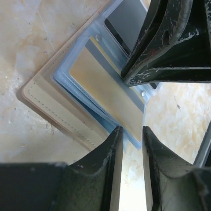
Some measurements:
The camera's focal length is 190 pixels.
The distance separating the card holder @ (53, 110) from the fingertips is 6.1 cm.
